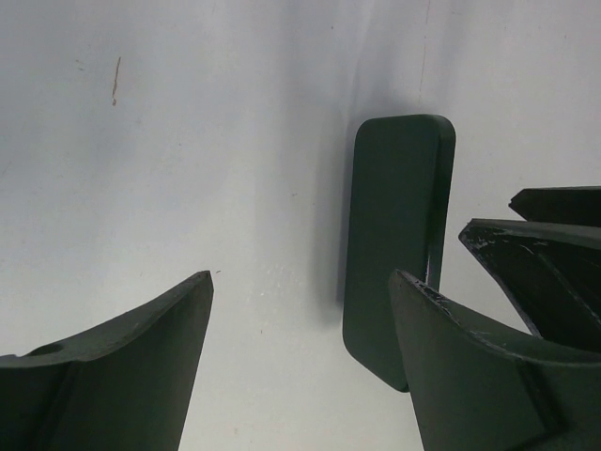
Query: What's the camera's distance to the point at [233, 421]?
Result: 26.1 centimetres
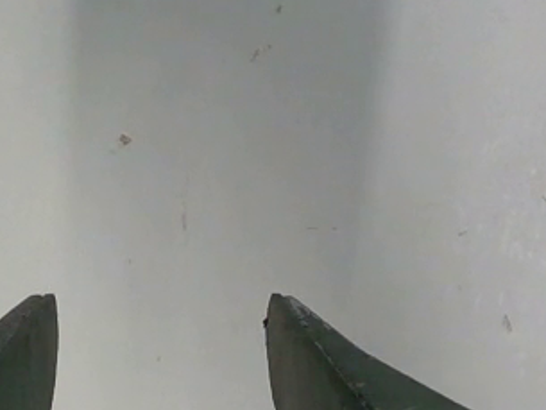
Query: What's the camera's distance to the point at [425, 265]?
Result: 23.8 centimetres
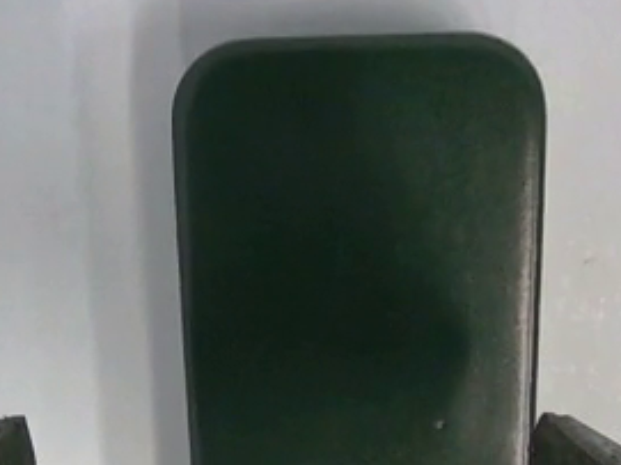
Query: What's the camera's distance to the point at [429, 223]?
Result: 17.1 centimetres
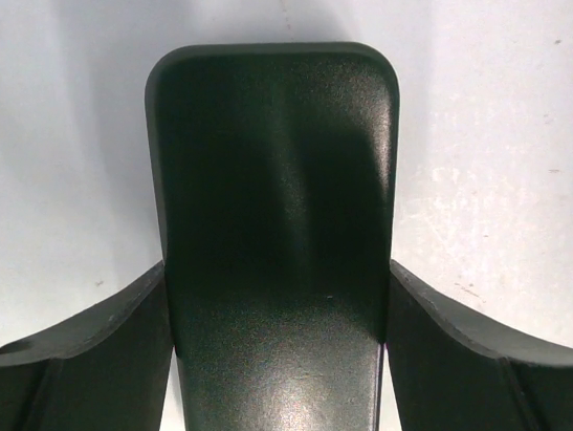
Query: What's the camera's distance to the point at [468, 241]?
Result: 15.5 centimetres
